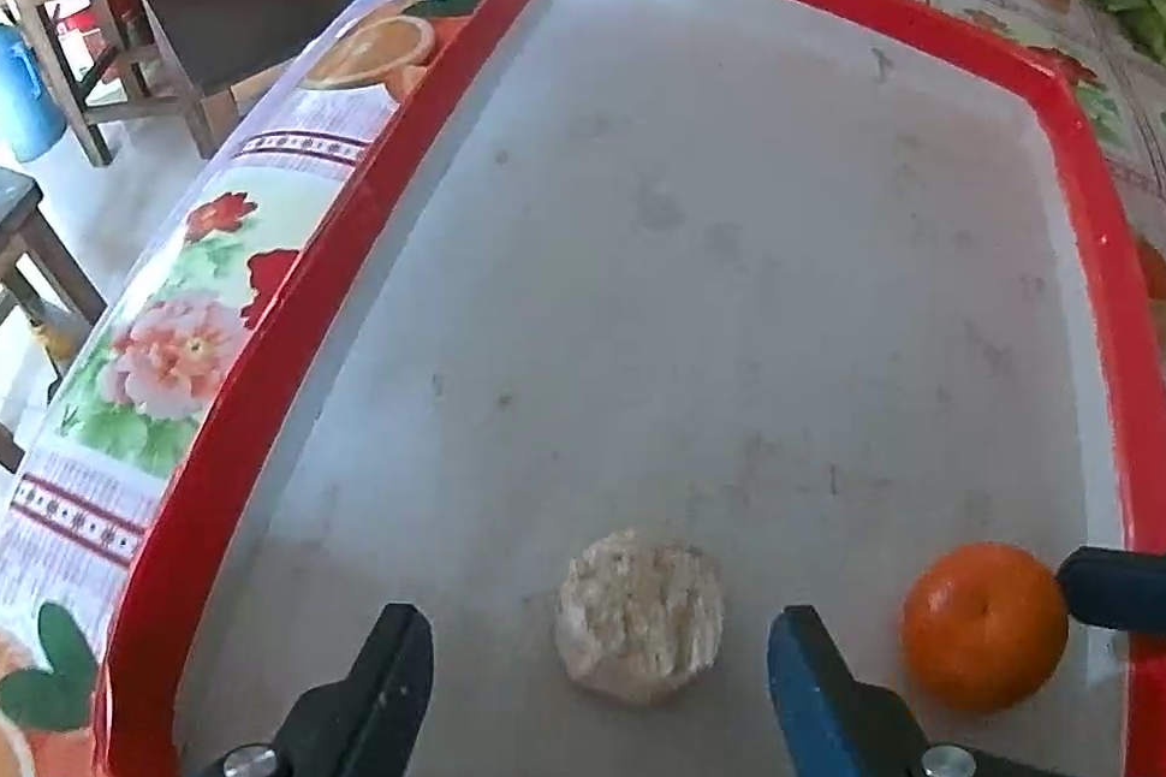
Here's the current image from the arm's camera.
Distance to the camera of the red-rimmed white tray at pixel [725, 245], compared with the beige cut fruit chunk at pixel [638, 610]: farther.
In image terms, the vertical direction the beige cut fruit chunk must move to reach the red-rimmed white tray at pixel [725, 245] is up.
